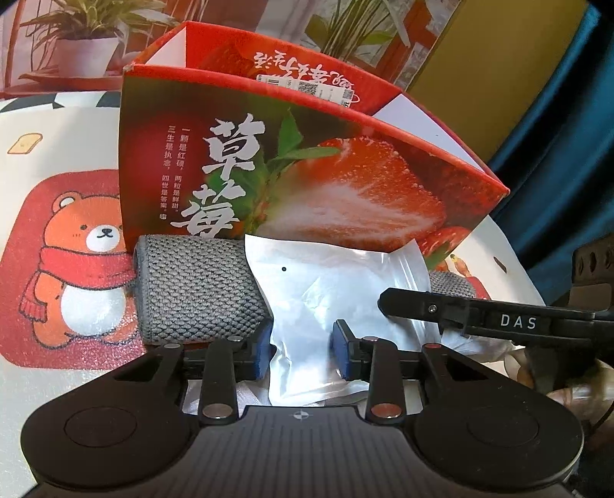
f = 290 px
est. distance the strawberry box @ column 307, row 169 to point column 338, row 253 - 7.5 cm
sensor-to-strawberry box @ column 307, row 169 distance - 15.1 cm
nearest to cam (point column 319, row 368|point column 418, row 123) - point column 319, row 368
